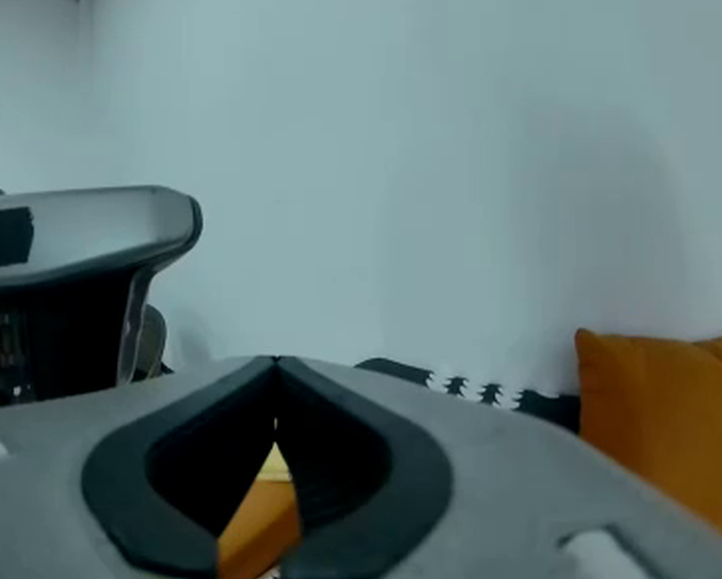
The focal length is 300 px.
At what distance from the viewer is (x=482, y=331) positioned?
57.6 cm

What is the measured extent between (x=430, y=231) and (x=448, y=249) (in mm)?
45

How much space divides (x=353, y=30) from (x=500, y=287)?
549mm

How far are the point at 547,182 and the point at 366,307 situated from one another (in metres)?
0.42

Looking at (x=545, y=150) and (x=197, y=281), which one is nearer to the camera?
(x=545, y=150)

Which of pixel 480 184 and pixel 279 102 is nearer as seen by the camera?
pixel 480 184

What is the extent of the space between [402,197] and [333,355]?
0.42m

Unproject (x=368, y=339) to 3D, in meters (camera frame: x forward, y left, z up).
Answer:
(0.706, -0.019, -0.111)

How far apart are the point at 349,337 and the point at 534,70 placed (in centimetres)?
63.2

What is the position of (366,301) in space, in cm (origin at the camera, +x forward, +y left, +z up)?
(67.4, -1.3, -2.6)

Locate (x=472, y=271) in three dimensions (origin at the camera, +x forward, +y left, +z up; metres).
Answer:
(0.546, -0.196, 0.026)

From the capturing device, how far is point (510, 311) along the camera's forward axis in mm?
539

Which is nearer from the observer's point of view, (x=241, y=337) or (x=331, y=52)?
(x=331, y=52)

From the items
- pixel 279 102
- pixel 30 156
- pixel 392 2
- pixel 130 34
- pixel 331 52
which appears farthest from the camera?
pixel 30 156

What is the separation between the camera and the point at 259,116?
0.62 metres

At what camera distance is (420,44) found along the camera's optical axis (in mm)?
421

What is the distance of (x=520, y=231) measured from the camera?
0.48m

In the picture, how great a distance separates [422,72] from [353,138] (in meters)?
0.18

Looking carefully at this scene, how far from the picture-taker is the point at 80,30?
86.1 cm

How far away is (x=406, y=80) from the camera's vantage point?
45.9 centimetres

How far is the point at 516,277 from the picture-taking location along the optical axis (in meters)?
0.51

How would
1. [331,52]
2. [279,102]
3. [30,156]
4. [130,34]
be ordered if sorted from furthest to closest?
1. [30,156]
2. [130,34]
3. [279,102]
4. [331,52]

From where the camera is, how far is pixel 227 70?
60.8cm
